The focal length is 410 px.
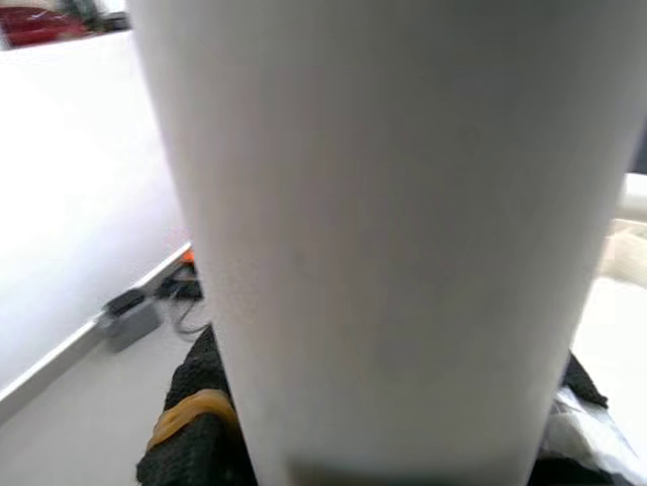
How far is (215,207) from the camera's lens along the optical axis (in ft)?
0.19

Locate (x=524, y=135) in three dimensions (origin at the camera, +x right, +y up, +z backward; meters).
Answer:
(0.021, 0.010, -0.044)

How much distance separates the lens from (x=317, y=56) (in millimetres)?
47

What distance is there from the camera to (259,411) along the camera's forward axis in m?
0.07

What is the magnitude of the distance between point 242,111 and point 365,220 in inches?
0.80

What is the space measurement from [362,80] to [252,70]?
0.01 m

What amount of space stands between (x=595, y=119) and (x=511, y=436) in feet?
0.15

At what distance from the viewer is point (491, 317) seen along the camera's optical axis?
0.05 m

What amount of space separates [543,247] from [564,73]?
0.02m

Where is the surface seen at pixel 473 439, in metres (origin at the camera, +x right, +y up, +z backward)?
(0.022, -0.031, -0.060)

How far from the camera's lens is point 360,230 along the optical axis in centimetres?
5.2

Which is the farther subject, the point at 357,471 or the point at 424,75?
the point at 357,471

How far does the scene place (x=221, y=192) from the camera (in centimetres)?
5.6

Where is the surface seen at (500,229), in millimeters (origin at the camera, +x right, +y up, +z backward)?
(20, 0, -47)

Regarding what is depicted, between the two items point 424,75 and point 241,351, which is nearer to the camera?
point 424,75

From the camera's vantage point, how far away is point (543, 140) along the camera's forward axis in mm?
45

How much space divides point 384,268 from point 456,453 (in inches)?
1.24

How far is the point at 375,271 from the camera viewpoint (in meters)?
0.05

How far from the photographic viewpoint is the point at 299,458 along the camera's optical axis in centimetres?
6.5

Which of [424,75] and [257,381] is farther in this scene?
[257,381]
